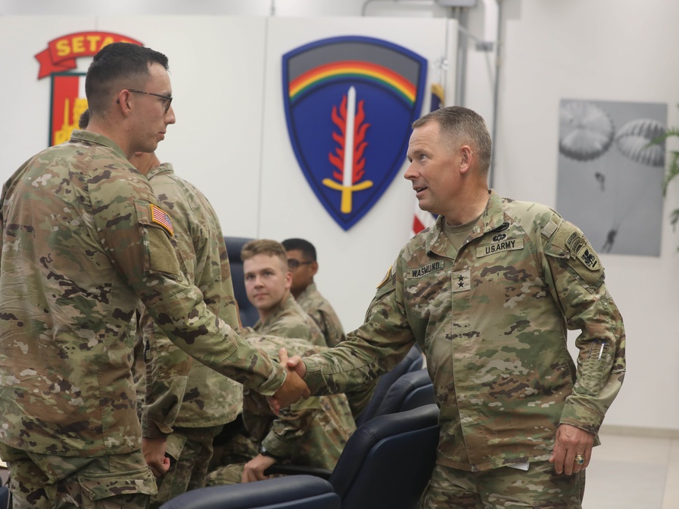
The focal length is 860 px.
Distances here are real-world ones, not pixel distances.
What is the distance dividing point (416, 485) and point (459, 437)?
0.69 feet

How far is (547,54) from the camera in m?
6.52

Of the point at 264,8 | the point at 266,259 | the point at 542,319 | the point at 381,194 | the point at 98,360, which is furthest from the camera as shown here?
the point at 264,8

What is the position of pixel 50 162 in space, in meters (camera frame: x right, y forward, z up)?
(-0.60, 1.78, 0.19)

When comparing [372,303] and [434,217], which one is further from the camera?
[434,217]

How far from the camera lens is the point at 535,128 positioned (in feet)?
21.5

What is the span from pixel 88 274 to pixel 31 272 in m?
0.12

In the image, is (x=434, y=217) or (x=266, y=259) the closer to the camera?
(x=266, y=259)

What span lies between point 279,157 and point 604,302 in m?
3.82

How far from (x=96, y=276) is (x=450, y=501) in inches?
41.4

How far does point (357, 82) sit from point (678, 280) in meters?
2.86

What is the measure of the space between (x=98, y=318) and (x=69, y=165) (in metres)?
0.32

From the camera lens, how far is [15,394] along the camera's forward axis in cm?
172

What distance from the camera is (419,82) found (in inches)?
215

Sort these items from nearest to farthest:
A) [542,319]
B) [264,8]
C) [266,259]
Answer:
[542,319]
[266,259]
[264,8]

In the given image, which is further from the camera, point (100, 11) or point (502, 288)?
point (100, 11)

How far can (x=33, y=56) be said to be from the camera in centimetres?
593

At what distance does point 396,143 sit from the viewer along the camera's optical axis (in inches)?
218

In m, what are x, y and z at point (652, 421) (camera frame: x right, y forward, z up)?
(2.34, 6.44, -1.25)

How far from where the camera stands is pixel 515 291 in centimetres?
213

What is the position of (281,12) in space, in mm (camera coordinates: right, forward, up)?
(-457, 6786, 1905)

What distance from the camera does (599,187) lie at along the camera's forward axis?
6488mm

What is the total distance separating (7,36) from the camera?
5.97 metres
